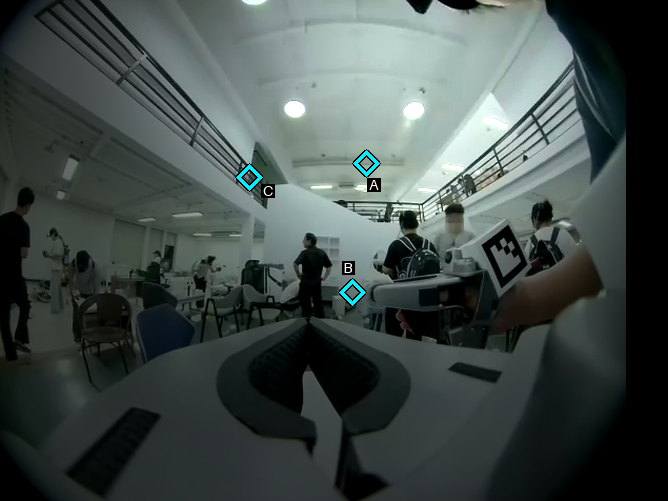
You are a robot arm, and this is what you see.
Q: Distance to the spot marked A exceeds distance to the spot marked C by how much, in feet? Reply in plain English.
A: The distance from the camera to the spot marked A minus the distance to the spot marked C comes out to 8.3 feet.
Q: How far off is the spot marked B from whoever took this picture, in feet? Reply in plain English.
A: The estimated depth of the spot marked B from the camera is 16.3 feet.
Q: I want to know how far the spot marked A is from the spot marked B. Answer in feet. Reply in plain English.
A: Measured in 3D, the distance from the spot marked A to the spot marked B is 20.8 feet.
